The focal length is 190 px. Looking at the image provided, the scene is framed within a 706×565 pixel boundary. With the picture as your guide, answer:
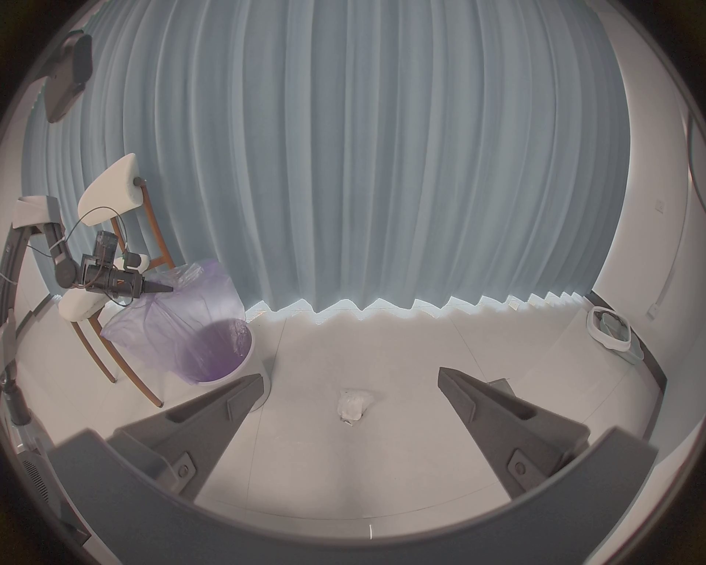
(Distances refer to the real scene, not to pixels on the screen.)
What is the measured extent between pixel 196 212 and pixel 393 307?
3.282 feet

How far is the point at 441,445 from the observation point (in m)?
0.406

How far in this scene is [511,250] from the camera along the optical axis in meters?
0.727

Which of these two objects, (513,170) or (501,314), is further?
(501,314)

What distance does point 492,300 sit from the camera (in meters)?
0.947

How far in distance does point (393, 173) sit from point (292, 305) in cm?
74.2

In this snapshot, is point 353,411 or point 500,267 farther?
point 500,267

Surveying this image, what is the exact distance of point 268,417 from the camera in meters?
0.482

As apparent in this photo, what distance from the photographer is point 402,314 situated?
89.0 centimetres

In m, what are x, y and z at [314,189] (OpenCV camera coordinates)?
(-0.127, -0.309, 0.579)

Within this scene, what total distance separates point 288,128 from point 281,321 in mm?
784

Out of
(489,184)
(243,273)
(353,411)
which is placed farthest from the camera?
(243,273)

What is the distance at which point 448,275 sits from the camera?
0.793 m

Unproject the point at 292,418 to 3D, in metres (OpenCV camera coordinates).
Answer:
(-0.185, 0.410, 0.488)

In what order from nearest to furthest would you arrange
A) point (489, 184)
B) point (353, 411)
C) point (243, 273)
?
point (353, 411) → point (489, 184) → point (243, 273)

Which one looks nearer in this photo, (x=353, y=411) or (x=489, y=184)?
(x=353, y=411)

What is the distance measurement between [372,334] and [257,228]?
24.25 inches

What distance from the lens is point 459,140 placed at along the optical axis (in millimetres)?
504

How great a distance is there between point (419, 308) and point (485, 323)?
1.126ft

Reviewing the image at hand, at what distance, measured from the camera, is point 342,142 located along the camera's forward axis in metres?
0.565

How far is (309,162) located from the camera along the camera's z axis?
519 mm

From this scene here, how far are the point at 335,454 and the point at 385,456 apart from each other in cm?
13.6

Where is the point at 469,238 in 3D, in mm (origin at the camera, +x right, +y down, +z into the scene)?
(487, -187, 706)
